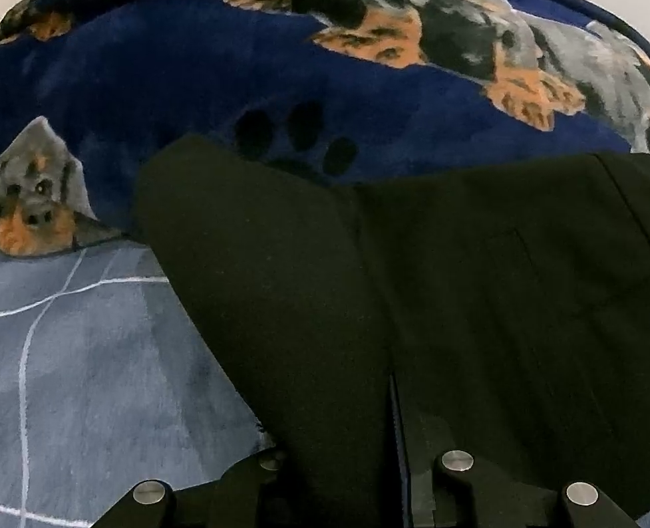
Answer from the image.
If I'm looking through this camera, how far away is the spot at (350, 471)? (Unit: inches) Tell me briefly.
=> From the lens, the spot at (350, 471) is about 3.8in away.
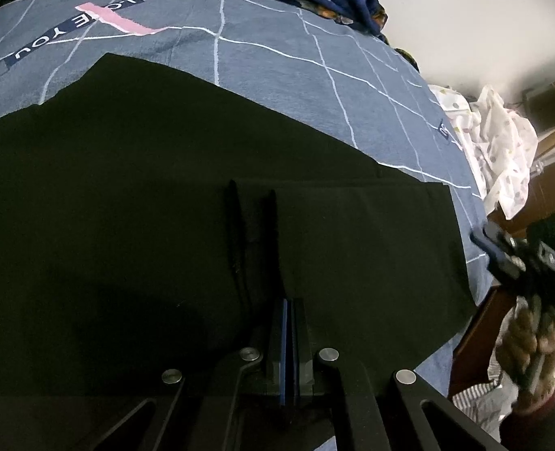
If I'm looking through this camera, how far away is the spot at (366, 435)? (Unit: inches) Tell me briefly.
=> From the lens, the spot at (366, 435) is about 1.5in away.
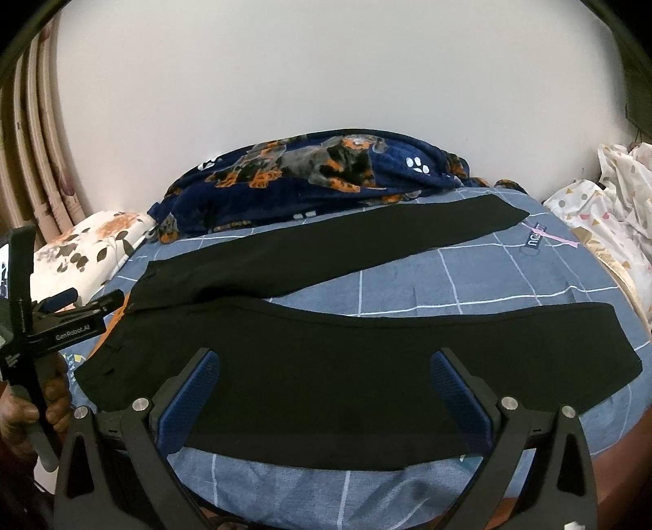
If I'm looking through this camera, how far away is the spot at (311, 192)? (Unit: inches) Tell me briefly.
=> From the lens, the spot at (311, 192) is about 20.0in away.
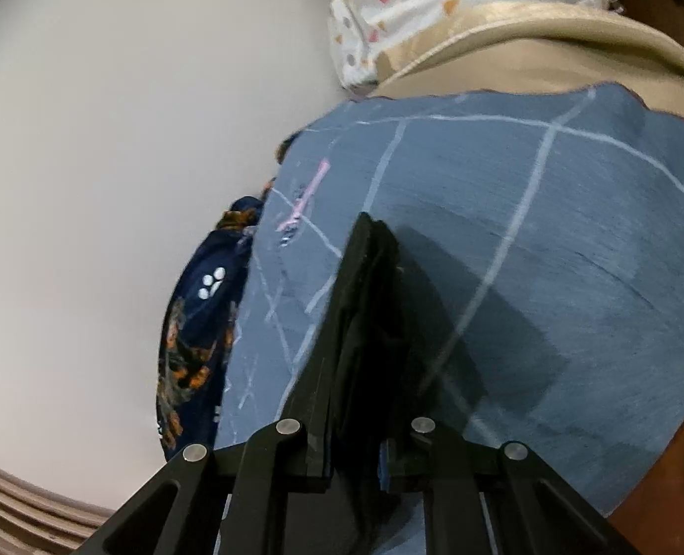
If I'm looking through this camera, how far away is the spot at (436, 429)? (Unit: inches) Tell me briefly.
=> From the lens, the spot at (436, 429) is about 2.9in away.
